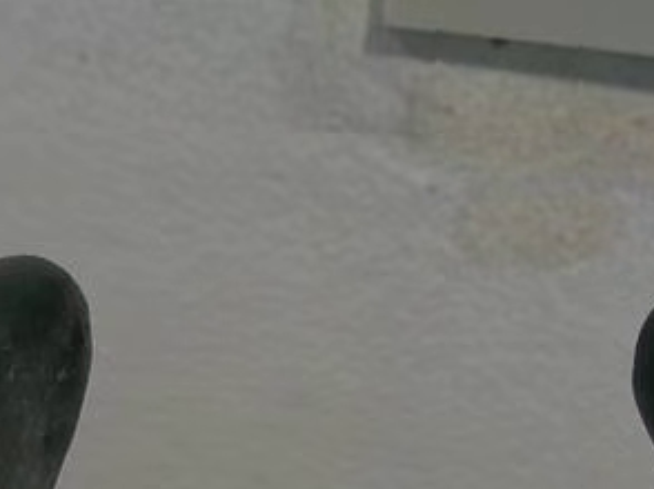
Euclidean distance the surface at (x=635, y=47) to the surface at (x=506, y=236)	49 millimeters
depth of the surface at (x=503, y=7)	182 millimeters
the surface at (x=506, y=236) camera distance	207 millimeters
